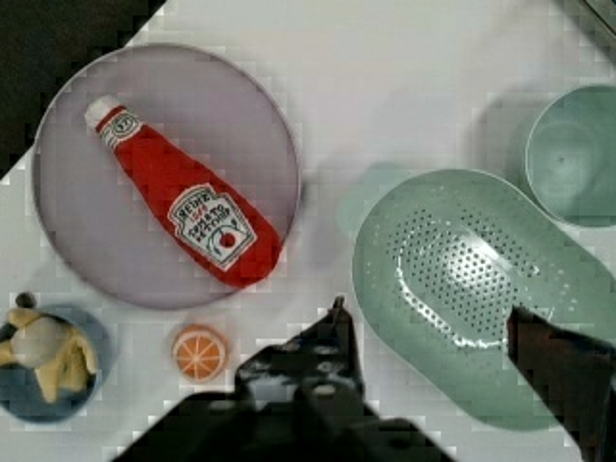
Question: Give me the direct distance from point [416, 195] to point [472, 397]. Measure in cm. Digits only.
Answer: 18.9

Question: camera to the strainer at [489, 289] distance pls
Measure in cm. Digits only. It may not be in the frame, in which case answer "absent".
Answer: 56.3

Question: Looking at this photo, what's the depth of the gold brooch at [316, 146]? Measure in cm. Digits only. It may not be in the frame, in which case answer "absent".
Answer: absent

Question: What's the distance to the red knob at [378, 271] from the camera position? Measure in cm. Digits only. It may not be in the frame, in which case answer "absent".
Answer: absent

